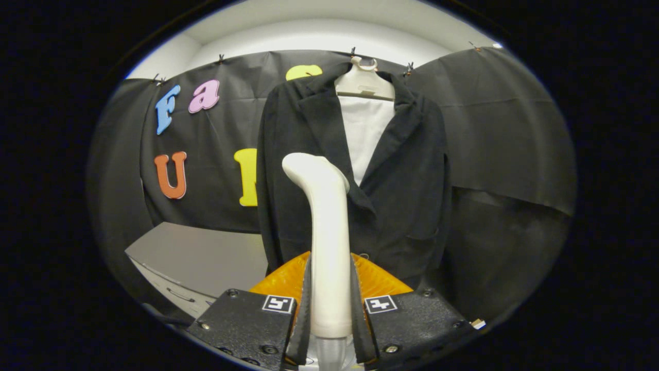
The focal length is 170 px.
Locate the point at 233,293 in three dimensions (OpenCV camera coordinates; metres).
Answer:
(-0.054, 0.064, 0.057)

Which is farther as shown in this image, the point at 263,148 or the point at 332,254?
the point at 263,148

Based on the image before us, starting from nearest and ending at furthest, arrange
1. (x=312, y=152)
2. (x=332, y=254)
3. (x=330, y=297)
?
1. (x=330, y=297)
2. (x=332, y=254)
3. (x=312, y=152)

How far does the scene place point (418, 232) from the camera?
12.09 inches

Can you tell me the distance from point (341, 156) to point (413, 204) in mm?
184

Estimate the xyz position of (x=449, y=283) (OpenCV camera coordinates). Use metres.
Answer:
(0.541, 0.506, 0.496)

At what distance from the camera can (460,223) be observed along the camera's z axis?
0.499 meters

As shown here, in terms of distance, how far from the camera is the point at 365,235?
28.9cm

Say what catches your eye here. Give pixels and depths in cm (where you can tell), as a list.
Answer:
- white shirt (364,134): 28.1 cm
- pale hanger (364,82)
- dark jacket (406,185): 29.8 cm
- grey counter (206,252): 32.5 cm

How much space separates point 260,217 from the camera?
0.964 feet

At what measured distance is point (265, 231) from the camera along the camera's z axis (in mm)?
295

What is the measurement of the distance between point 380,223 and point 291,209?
16.2 centimetres

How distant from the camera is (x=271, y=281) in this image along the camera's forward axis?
0.086m

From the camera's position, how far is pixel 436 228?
31.3 cm

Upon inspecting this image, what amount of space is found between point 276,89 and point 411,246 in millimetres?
465

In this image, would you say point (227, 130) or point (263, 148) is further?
point (227, 130)

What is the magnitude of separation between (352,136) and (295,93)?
0.144m

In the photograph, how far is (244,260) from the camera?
329 mm
